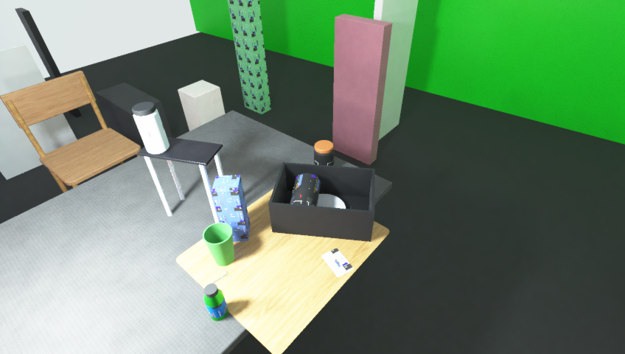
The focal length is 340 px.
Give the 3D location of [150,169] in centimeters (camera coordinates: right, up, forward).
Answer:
(-47.0, 2.3, 99.4)

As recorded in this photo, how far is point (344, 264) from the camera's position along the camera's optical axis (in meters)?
0.953

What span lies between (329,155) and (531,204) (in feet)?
5.855

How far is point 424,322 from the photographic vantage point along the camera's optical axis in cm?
166.9

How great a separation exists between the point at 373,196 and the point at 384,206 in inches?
53.15

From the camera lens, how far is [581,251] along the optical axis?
197.6cm

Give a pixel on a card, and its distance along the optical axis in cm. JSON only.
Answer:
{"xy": [337, 262], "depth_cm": 95.7}

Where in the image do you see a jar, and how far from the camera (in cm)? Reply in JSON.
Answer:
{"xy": [150, 127], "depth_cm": 90.1}

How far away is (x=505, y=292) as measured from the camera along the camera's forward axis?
5.859ft

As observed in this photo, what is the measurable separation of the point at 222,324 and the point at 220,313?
3.2 cm

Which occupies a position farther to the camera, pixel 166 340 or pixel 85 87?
pixel 85 87

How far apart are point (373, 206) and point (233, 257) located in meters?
0.420

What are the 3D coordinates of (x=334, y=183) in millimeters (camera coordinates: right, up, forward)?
(75, -21, 1142)

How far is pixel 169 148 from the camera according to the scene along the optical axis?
97.8cm

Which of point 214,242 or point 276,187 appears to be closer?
point 214,242

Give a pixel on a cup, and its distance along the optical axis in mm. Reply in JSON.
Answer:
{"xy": [222, 248], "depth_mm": 900}

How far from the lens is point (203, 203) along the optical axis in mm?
1161

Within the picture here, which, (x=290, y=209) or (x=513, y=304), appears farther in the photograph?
(x=513, y=304)

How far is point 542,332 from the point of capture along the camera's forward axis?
1618mm

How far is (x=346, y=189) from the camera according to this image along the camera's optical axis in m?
1.154
